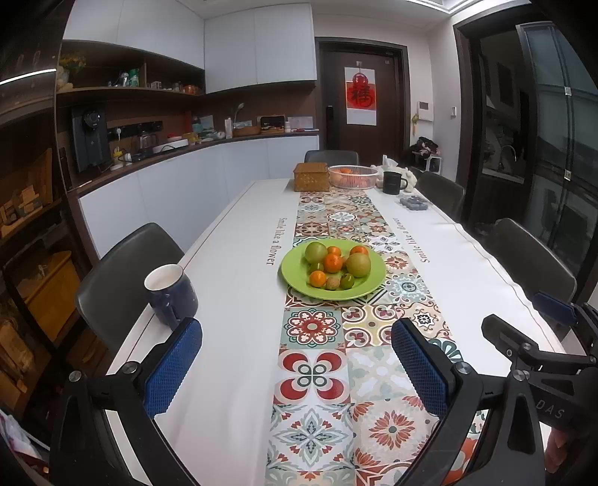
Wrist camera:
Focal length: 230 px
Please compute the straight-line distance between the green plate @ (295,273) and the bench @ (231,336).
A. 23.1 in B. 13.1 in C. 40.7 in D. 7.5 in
D
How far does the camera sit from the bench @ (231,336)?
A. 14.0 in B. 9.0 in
A
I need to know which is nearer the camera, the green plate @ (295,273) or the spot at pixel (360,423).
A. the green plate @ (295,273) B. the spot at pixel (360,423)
B
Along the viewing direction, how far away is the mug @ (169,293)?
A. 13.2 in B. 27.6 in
A
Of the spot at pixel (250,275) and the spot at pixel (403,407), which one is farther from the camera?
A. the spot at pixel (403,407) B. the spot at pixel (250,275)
B
